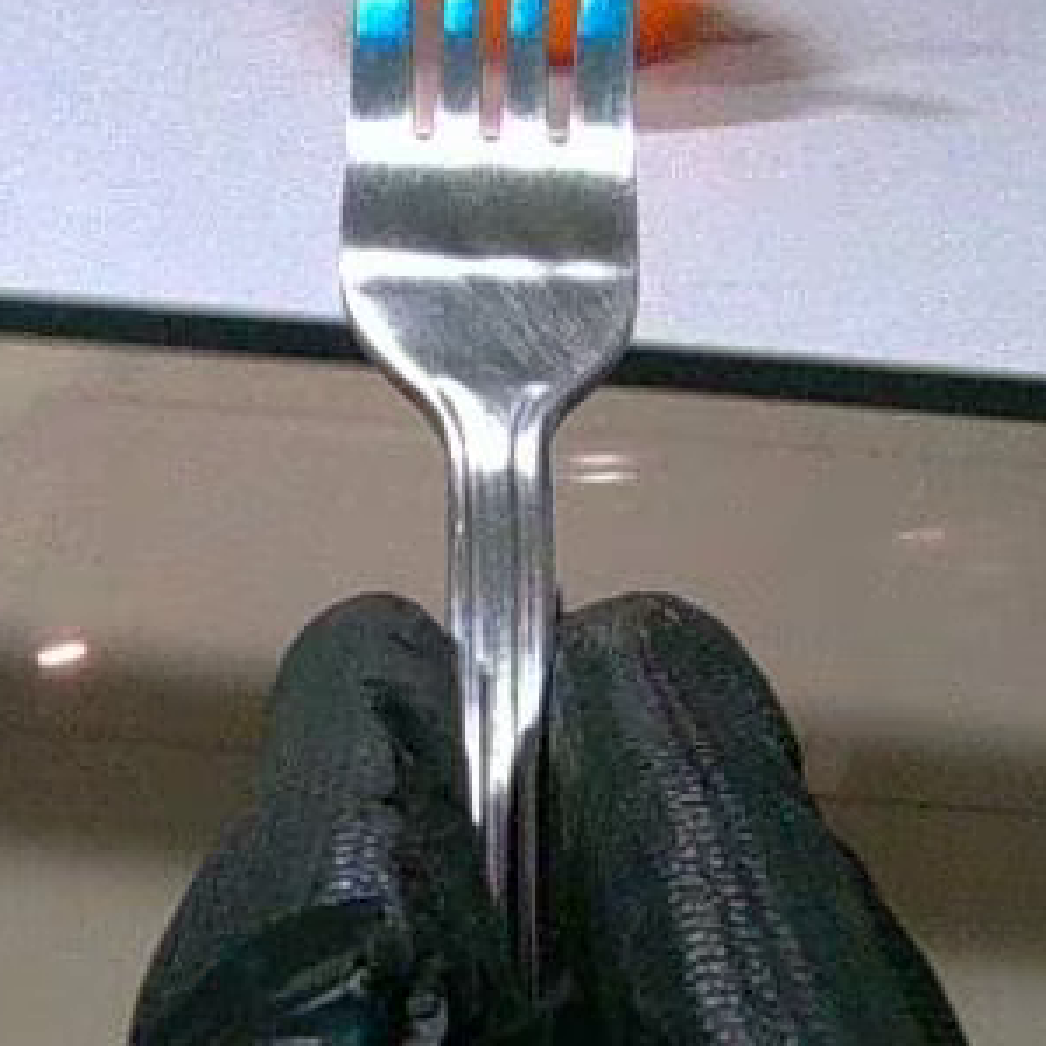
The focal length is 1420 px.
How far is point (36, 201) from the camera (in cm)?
43.7
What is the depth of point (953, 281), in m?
0.408
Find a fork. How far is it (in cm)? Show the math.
Location: (484, 229)
Edges: (376, 362), (613, 362)
Size in pixels = 613 − 376 = 237 px
Actual size ≈ 2.0 cm
Distance from the camera = focal length × actual size / size in pixels = 1420 × 2.0 / 237 = 12.0 cm
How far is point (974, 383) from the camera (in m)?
0.371
